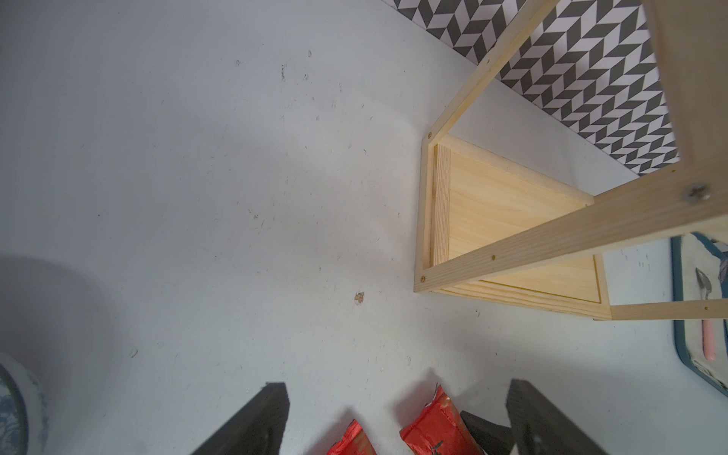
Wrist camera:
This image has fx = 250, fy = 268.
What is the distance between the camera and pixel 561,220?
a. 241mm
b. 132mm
b.

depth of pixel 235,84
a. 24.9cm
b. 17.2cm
a.

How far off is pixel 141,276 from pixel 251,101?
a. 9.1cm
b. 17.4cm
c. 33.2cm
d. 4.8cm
b.

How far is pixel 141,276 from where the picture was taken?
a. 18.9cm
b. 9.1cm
a.

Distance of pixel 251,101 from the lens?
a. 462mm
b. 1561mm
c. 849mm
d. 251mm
d.

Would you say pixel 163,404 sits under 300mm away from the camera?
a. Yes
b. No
a.

